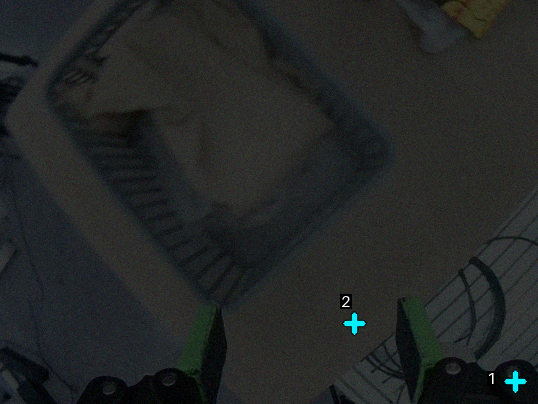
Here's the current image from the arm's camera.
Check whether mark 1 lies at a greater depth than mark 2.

No.

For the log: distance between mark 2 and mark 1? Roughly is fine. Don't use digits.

Forty centimetres.

